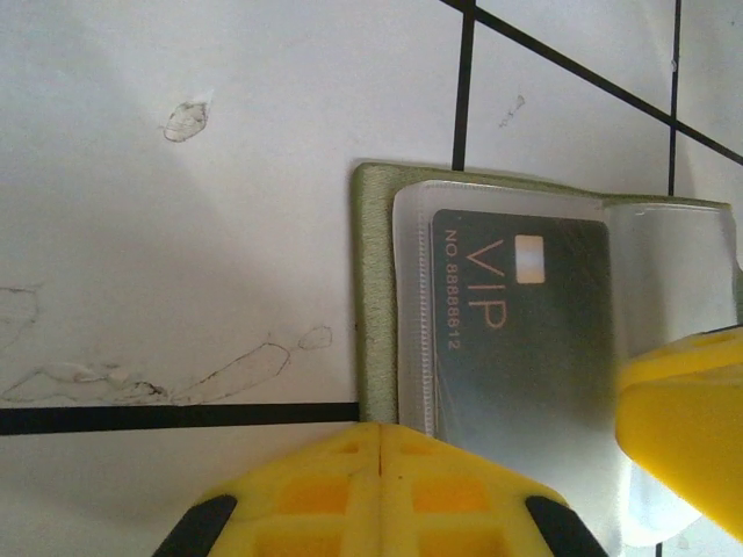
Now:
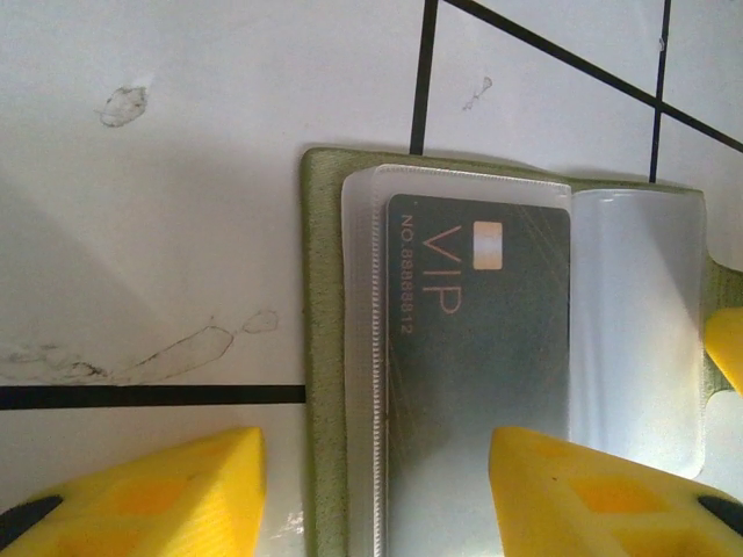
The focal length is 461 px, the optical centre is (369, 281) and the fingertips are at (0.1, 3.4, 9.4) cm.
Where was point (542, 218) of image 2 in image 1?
[581, 231]
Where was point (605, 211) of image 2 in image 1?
[639, 224]
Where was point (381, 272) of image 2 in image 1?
[428, 286]
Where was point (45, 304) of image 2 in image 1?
[109, 322]
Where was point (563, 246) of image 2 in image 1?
[602, 259]
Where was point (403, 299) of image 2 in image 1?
[450, 314]
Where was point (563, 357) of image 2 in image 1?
[610, 372]
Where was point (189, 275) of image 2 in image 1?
[248, 291]
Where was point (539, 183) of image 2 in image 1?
[573, 198]
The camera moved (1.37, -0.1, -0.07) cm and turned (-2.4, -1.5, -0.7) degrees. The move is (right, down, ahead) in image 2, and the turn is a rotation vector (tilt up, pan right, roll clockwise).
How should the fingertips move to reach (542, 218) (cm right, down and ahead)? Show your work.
In image 1: (581, 231)
Lens distortion: small
Corrected for the turn = (581, 231) rotated by (2.4, 1.5, 0.7) degrees = (598, 213)
Parallax in x = 598 - 542 = 56 px
Pixels from centre = 598 - 369 = 229 px
Depth = (focal length * move right - pixels from centre * move ahead) / parallax = (461 * 1.37 - 229 * (-0.07)) / 56 = (631.57 - (-16.03)) / 56 = 647.6 / 56 = 11.6 cm
Right of the camera = (x - centre x) * depth / focal length = (542 - 369) * 11.6 / 461 = 4.4 cm
Down from the camera = (y - centre y) * depth / focal length = (218 - 281) * 11.6 / 461 = -1.6 cm
From the fingertips = (right, down, depth) - fingertips = (4.4, -1.6, 11.6) - (0.1, 3.4, 9.4) = (4.3, -5.0, 2.2) cm
If I closed now, would that point be between the fingertips? no
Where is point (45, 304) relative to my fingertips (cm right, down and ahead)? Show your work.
In image 1: (109, 322)
Lens distortion: small
Corrected for the turn = (109, 322) rotated by (2.4, 1.5, 0.7) degrees = (125, 299)
Parallax in x = 125 - 45 = 80 px
Pixels from centre = 125 - 369 = -244 px
Depth = (focal length * move right - pixels from centre * move ahead) / parallax = (461 * 1.37 - (-244) * (-0.07)) / 80 = (631.57 - 17.08) / 80 = 614.49 / 80 = 7.7 cm
Right of the camera = (x - centre x) * depth / focal length = (45 - 369) * 7.7 / 461 = -5.4 cm
Down from the camera = (y - centre y) * depth / focal length = (304 - 281) * 7.7 / 461 = 0.4 cm
From the fingertips = (right, down, depth) - fingertips = (-5.4, 0.4, 7.7) - (0.1, 3.4, 9.4) = (-5.5, -3.0, -1.7) cm
If I closed now, would that point be between the fingertips? no
